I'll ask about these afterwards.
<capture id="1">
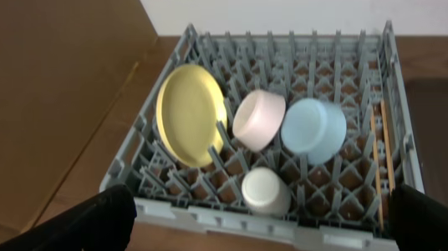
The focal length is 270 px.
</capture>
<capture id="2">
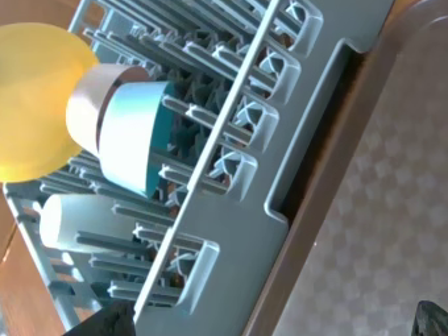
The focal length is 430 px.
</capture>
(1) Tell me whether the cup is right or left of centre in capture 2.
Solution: left
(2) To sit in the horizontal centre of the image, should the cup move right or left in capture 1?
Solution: left
